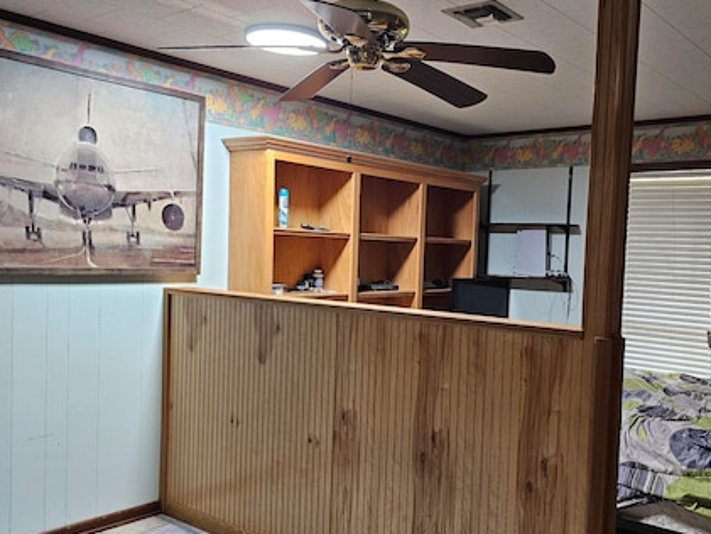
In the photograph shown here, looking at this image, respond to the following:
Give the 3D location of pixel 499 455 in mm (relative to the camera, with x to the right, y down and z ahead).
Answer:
(494, 649, 2507)

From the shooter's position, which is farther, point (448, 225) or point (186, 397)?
point (448, 225)

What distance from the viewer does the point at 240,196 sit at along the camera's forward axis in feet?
13.4

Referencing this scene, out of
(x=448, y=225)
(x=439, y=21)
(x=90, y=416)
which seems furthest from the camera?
(x=448, y=225)

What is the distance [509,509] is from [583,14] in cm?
186

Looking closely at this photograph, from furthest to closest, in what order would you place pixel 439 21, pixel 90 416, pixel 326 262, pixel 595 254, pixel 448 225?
1. pixel 448 225
2. pixel 326 262
3. pixel 90 416
4. pixel 439 21
5. pixel 595 254

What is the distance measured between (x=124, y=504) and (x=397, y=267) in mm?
2320

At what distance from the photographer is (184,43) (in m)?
3.59

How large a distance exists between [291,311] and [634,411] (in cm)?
178

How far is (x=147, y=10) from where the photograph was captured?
122 inches

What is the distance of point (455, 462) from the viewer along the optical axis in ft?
8.62

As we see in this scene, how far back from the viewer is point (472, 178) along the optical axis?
5336 millimetres

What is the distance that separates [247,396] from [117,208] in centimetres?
107

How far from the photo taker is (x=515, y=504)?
96.7 inches

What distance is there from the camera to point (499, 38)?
3.18 metres

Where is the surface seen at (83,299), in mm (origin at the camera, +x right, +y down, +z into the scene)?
(-1248, 156, 3563)

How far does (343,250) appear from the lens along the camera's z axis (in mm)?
4568

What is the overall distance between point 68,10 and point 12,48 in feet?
1.05

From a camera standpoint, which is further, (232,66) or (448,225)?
(448,225)

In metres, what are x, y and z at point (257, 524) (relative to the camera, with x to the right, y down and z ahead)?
(-0.44, 1.18, 3.40)

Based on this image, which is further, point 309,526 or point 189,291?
point 189,291

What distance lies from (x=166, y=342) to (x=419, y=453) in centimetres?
170

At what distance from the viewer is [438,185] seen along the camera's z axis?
510 cm
